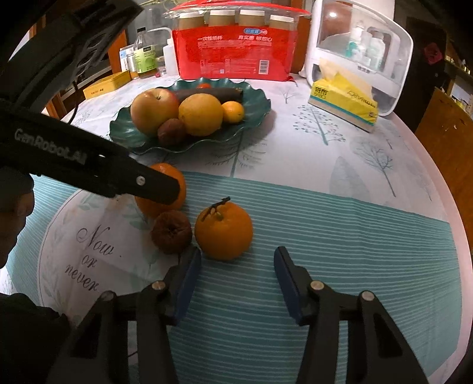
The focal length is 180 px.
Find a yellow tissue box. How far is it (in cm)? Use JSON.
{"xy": [344, 104], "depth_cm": 24.5}
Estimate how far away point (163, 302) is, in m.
0.07
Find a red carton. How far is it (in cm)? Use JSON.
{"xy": [233, 53], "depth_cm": 30.4}
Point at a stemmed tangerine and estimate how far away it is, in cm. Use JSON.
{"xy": [223, 233], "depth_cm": 10.7}
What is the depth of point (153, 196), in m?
0.10
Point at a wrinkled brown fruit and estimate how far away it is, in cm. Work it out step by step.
Position in the image: (171, 232)
Endpoints: (169, 210), (172, 254)
Apparent size = sqrt((172 - 169)^2 + (254 - 210)^2) = 44 px
Actual size: about 3.0 cm
Depth = focal length * actual size / apparent size = 180 * 3.0 / 44 = 12.3 cm
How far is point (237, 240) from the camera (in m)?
0.11
